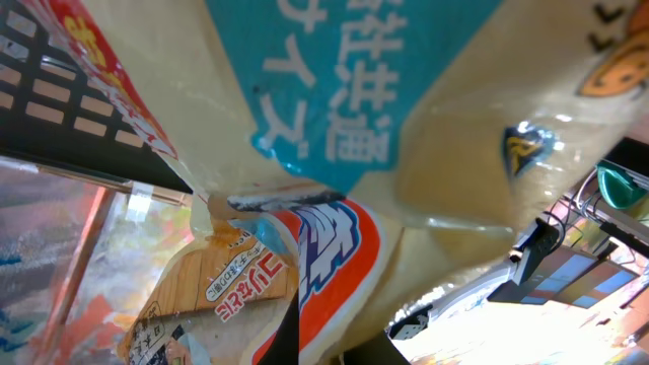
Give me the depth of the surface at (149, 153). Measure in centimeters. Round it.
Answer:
36cm or so.
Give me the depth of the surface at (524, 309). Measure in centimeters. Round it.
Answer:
235cm or so.
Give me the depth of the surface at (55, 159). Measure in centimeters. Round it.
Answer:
31cm or so.
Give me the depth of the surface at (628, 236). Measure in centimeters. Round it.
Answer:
112cm or so.
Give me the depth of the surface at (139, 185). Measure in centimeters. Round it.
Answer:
36cm or so.
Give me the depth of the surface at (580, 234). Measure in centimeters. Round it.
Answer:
148cm or so.
